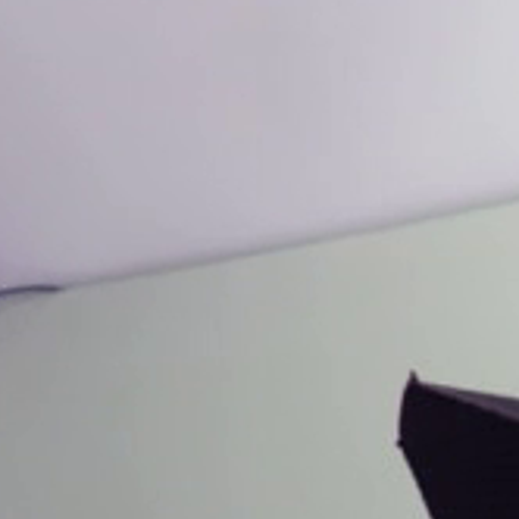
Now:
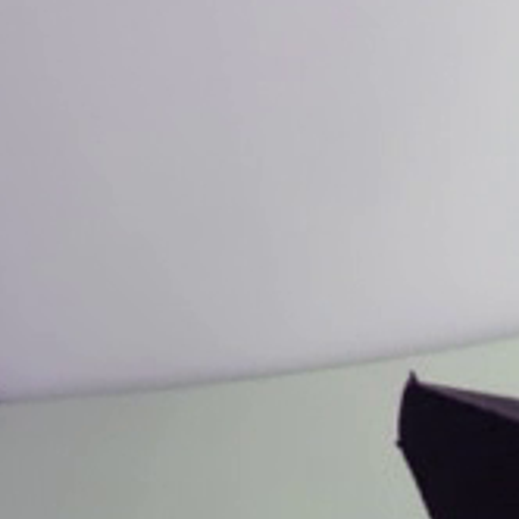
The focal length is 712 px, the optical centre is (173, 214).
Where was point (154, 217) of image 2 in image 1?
[197, 95]
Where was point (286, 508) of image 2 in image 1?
[354, 397]
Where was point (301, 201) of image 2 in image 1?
[344, 68]
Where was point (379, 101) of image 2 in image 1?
out of view
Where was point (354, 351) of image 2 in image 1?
[404, 211]
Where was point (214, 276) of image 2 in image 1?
[261, 148]
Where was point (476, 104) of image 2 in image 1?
out of view
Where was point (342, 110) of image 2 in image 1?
out of view
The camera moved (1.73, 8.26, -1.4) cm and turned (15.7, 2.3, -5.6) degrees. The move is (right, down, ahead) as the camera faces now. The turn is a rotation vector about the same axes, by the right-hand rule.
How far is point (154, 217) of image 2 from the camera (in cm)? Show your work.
In image 1: (197, 95)
Lens distortion: small
Corrected for the turn = (197, 95) rotated by (-15.7, -2.3, 5.6) degrees = (170, 293)
Disparity in y = 293 − 217 = 76 px
Pixels from centre = 293 − 214 = 79 px
Depth = (focal length × move down − pixels from centre × move ahead) ÷ disparity = (712 × 8.26 − 79 × (-1.4)) ÷ 76 = (5881.12 − (-110.6)) ÷ 76 = 5991.72 ÷ 76 = 78.8 cm
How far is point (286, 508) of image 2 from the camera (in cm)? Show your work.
In image 1: (354, 397)
Lens distortion: too large to triangulate
Depth ≈ 52.1 cm
